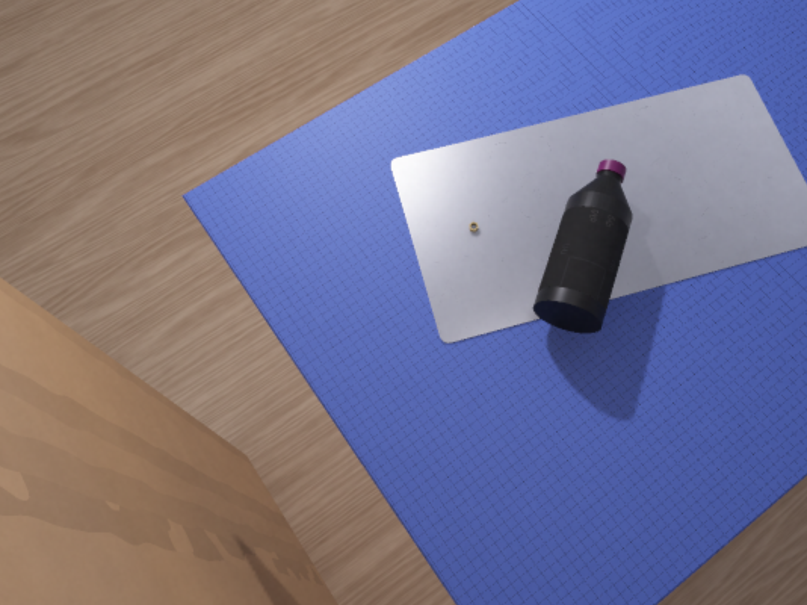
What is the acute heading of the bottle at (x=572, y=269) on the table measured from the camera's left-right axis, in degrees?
70
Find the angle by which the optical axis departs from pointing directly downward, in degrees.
22
